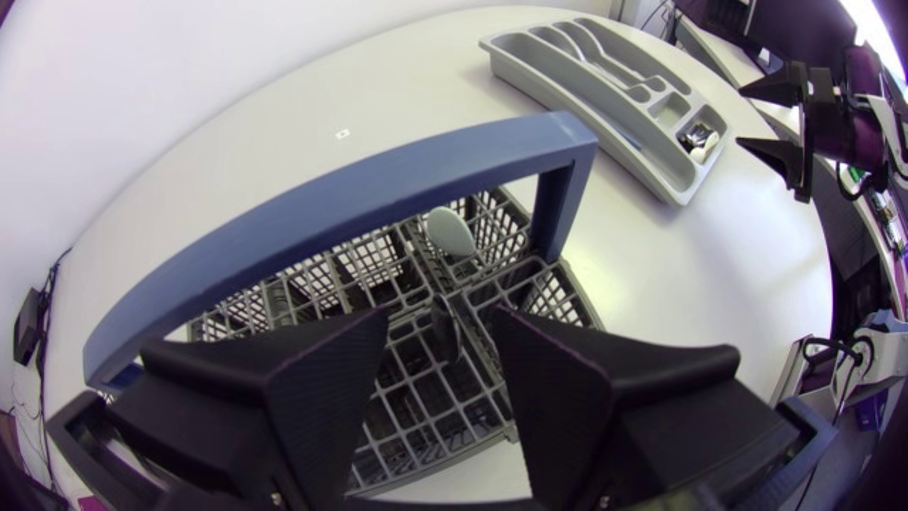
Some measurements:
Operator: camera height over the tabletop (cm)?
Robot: 27.0
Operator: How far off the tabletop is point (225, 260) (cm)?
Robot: 21.3
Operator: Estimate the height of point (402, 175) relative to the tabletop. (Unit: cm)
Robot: 21.1
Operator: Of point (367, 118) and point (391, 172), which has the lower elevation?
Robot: point (367, 118)
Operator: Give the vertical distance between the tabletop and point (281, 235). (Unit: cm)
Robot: 21.3
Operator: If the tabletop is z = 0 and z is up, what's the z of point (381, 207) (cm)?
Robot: 21.1
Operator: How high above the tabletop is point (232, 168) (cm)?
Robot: 0.0
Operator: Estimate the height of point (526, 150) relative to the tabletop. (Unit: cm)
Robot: 20.7
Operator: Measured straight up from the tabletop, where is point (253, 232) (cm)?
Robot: 21.3
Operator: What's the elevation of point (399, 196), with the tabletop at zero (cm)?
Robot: 21.0
